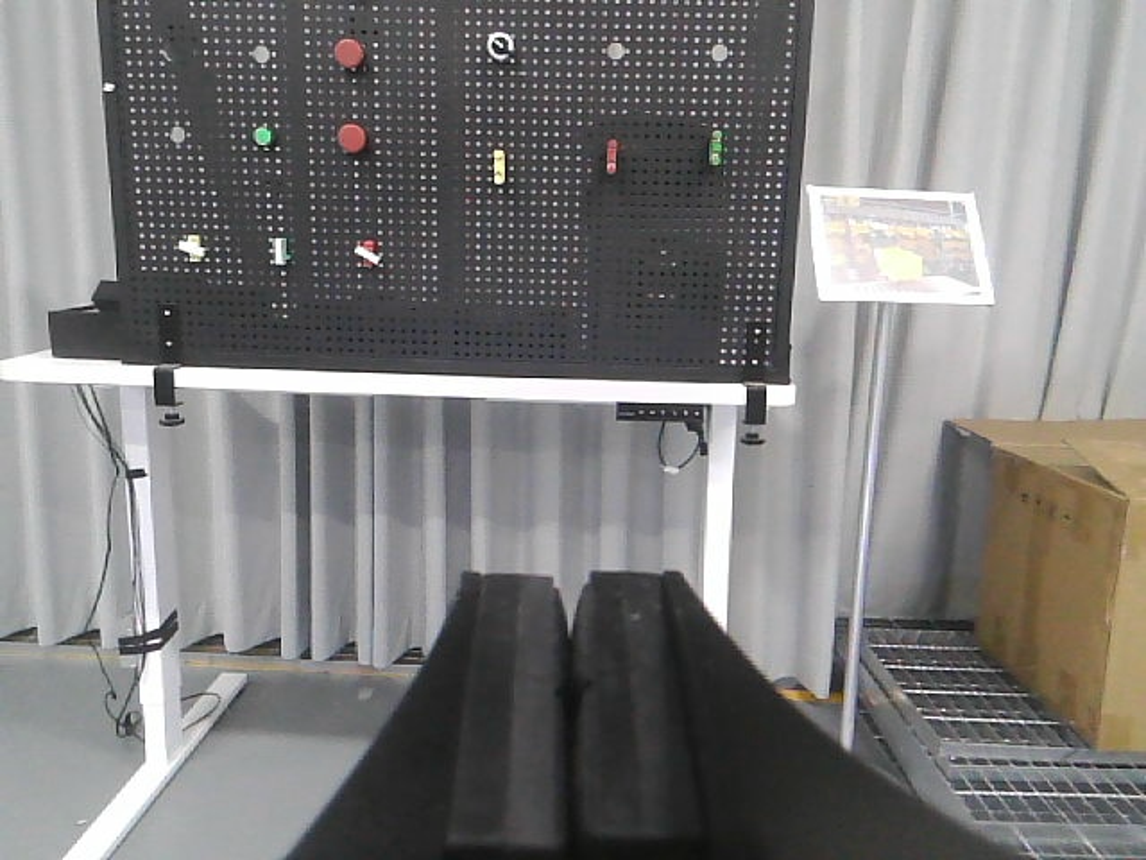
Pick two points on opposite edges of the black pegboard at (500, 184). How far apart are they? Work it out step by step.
Real size ≈ 99.4 cm
Edges: (110, 174), (799, 192)
Size in pixels = sqrt((799 - 110)^2 + (192 - 174)^2) = 689 px
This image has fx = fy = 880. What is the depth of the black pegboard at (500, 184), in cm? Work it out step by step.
Distance = focal length * real size / size in pixels = 880 * 99.4 / 689 = 127.0 cm
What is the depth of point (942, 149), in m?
1.975
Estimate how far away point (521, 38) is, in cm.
123.7
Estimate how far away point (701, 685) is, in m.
0.089
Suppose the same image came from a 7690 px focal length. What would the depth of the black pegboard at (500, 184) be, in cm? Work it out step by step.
Distance = focal length * real size / size in pixels = 7690 * 99.4 / 689 = 1109.4 cm
